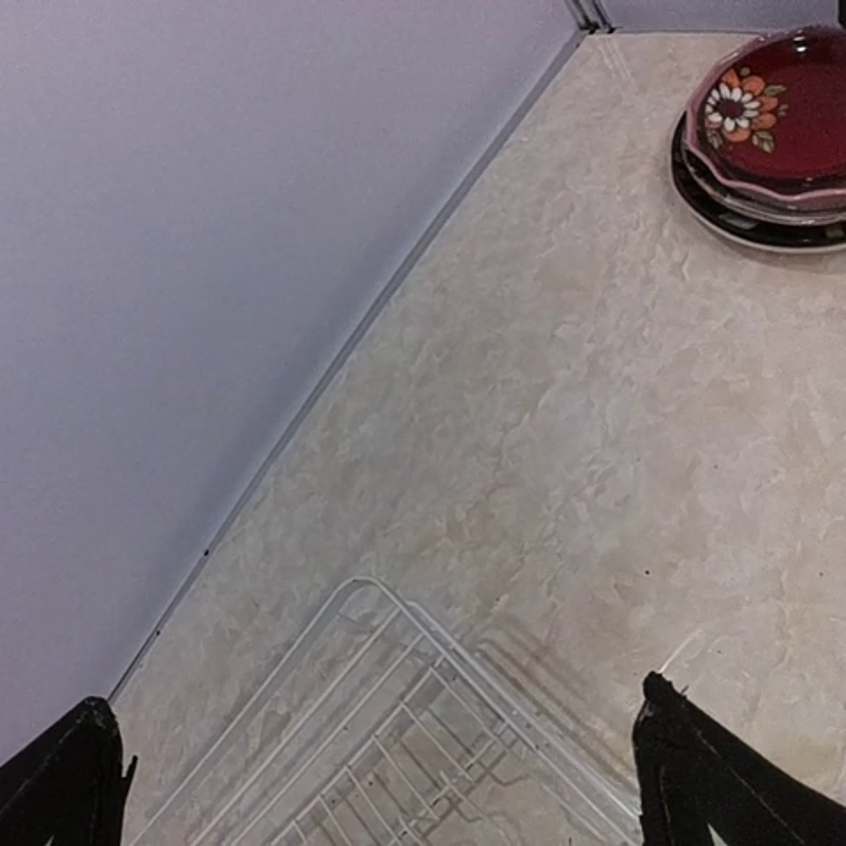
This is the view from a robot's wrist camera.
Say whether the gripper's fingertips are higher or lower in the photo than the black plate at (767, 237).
lower

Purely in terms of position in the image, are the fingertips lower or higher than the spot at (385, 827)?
higher

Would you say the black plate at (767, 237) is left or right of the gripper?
right

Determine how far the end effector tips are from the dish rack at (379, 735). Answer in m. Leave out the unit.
0.328

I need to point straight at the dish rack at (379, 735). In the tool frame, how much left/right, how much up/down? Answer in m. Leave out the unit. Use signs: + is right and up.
(0.007, -0.268)

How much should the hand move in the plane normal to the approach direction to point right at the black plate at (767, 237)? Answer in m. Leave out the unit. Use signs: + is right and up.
(0.253, 0.050)

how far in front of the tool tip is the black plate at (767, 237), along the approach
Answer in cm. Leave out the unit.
28.2

